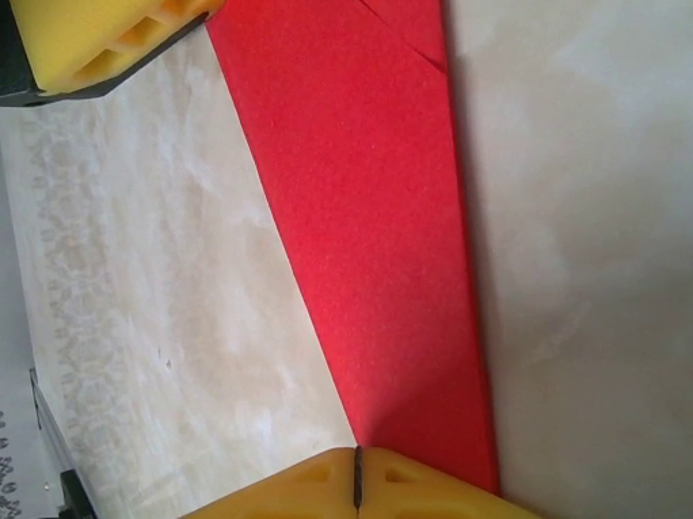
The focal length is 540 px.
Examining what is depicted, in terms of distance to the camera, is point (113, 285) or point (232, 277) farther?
point (113, 285)

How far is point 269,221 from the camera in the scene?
117 mm

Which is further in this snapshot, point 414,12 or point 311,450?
point 311,450

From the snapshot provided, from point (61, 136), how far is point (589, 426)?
0.974 feet

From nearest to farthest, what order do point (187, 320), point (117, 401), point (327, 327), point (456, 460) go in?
point (456, 460)
point (327, 327)
point (187, 320)
point (117, 401)

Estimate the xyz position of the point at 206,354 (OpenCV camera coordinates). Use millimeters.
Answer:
(-42, 28, 159)

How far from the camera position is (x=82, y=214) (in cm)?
27.0

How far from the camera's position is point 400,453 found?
0.088m

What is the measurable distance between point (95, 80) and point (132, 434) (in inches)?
7.58

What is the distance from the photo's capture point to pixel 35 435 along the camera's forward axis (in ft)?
2.083

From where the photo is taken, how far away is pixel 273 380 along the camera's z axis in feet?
0.417

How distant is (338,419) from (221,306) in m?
0.054

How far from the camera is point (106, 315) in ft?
0.852

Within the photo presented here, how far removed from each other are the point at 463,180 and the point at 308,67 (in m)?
0.039

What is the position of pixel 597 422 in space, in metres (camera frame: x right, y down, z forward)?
(0.030, 0.019, 0.061)

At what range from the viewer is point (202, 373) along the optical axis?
0.540ft

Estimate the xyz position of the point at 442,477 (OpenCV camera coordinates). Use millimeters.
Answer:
(14, 32, 77)

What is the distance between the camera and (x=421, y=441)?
0.084 m

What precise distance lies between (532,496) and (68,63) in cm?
11.0

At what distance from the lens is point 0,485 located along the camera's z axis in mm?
622

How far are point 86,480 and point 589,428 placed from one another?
0.440 m

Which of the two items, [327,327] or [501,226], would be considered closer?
[501,226]

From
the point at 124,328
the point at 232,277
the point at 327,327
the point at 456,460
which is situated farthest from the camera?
the point at 124,328
